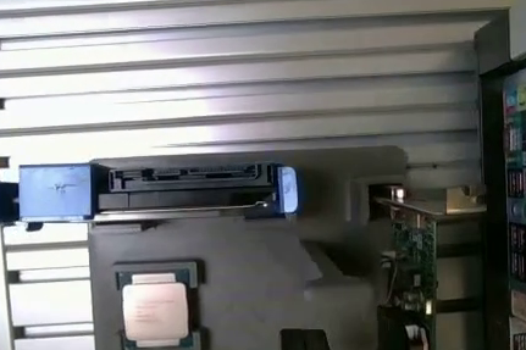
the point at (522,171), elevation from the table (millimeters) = 35
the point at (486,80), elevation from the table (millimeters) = 16
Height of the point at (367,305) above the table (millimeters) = 145
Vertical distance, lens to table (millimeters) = 329
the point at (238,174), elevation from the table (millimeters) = 154
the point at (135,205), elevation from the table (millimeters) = 154
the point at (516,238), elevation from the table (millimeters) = 24
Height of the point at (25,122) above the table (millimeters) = 0
